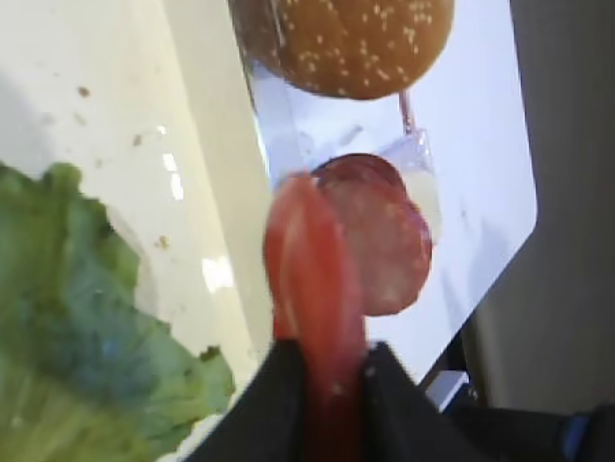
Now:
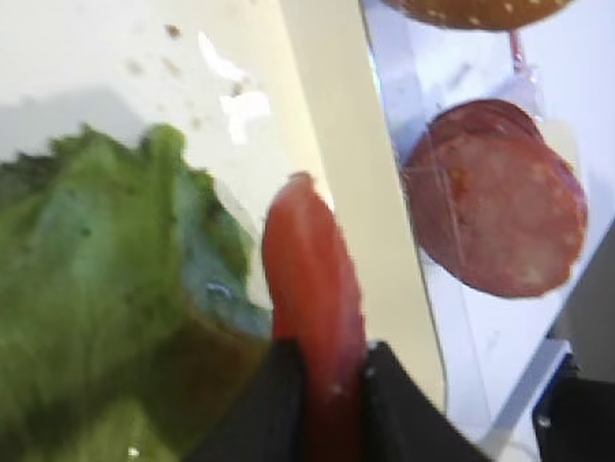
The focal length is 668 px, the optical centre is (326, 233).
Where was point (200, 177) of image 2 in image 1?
[93, 204]
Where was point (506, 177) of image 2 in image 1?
[366, 217]
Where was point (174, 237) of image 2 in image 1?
[66, 249]
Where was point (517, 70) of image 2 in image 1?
[407, 132]
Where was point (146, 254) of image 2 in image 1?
[43, 263]
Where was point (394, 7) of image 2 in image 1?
[280, 78]
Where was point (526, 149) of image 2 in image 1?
[382, 193]
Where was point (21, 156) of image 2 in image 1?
out of view
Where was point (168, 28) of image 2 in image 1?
[80, 89]
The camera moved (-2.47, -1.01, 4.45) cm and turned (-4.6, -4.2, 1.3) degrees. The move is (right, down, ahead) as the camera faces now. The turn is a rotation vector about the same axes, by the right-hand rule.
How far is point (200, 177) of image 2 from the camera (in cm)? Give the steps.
Match in image 1: (93, 204)
Lens distortion: small
Corrected for the turn = (93, 204) rotated by (4.6, 4.2, -1.3) degrees = (144, 156)
Parallax in x = 144 - 200 = -56 px
Pixels from centre = 144 - 326 = -182 px
Depth = (focal length * move right - pixels from centre * move ahead) / parallax = (668 * (-2.47) - (-182) * 4.45) / (-56) = (-1649.96 - (-809.9)) / (-56) = -840.06 / (-56) = 15.0 cm
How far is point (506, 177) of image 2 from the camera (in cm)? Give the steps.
Match in image 1: (366, 217)
Lens distortion: small
Corrected for the turn = (366, 217) rotated by (4.6, 4.2, -1.3) degrees = (415, 161)
Parallax in x = 415 - 506 = -91 px
Pixels from centre = 415 - 326 = 89 px
Depth = (focal length * move right - pixels from centre * move ahead) / parallax = (668 * (-2.47) - 89 * 4.45) / (-91) = (-1649.96 - 396.05) / (-91) = -2046.01 / (-91) = 22.5 cm
